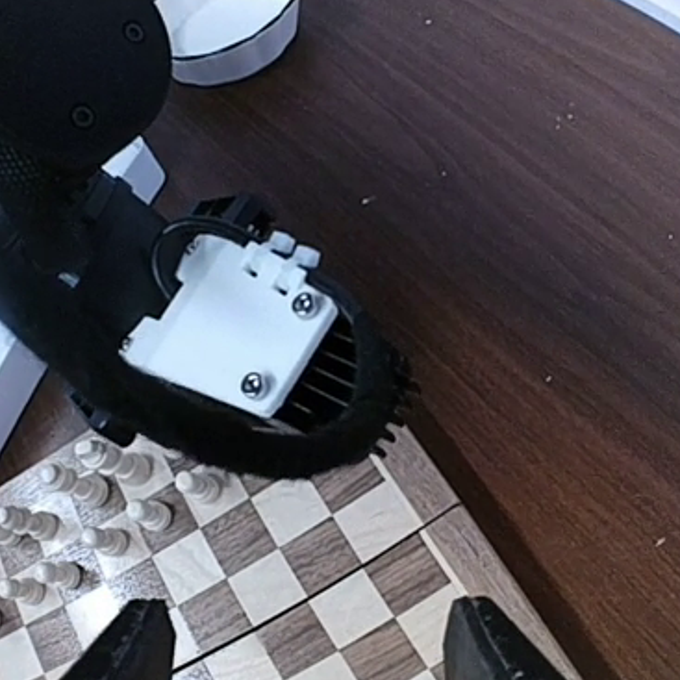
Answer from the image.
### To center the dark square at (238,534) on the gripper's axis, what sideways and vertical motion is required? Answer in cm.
It's 3 cm to the left and 14 cm down.

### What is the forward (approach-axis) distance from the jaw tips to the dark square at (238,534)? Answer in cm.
The dark square at (238,534) is 16 cm ahead.

